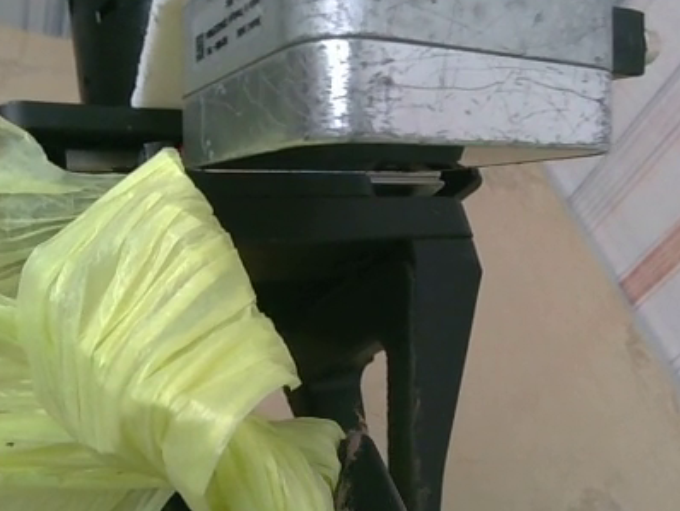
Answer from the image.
**how far apart the spot at (583,392) and the knot at (152,334)
I need it in cm.**
My estimate is 53.2 cm.

**Say whether the knot at (152,334) is located less than 20 cm from the camera that shot this. Write 1 for yes and 0 for no.**
1

**What's the distance to the spot at (516,178) from the camera position in cm?**
The spot at (516,178) sits about 75.4 cm away.

